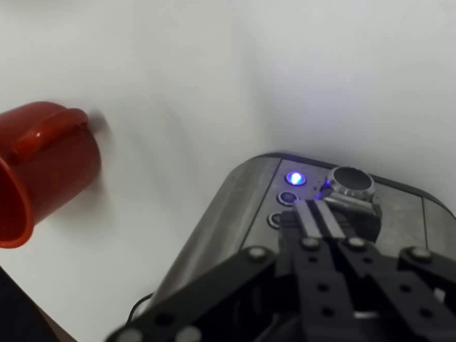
Q: Any idea how wide the round knob @ 349,182 is? Reply in plain English.
A: That'd be about 23mm.
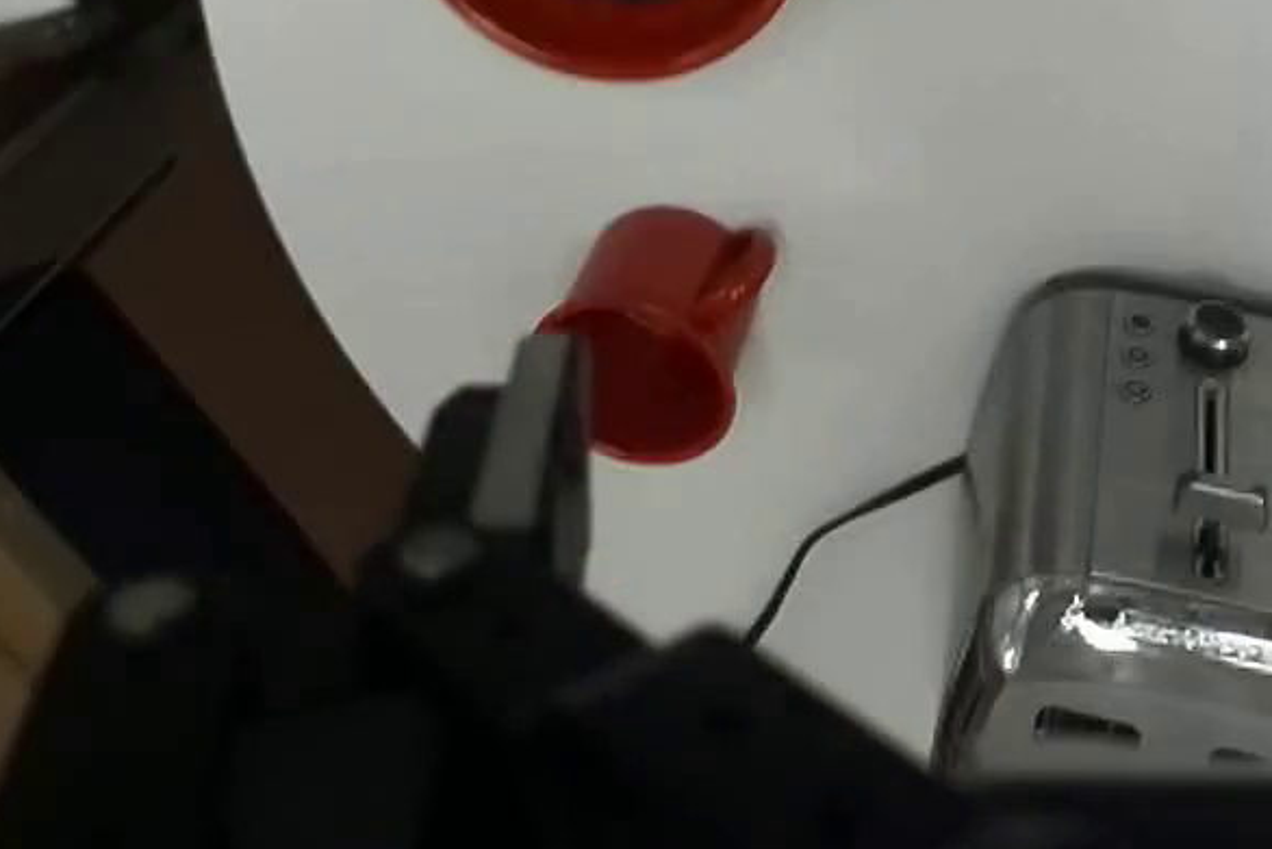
Q: Any idea how wide the red mug @ 654,307 is? Reply in plain English.
A: That'd be about 83mm.
